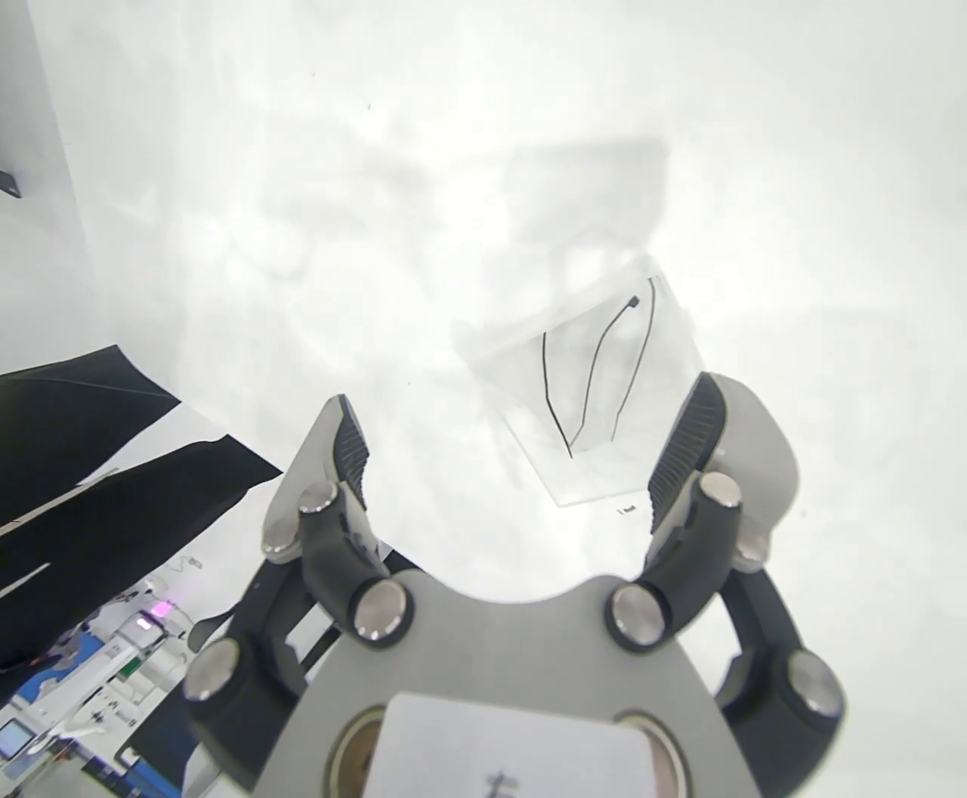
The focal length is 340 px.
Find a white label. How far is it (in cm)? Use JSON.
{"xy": [455, 749], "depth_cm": 4.7}
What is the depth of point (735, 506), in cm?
7.0
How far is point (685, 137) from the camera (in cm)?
13.2
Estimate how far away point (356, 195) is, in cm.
18.3
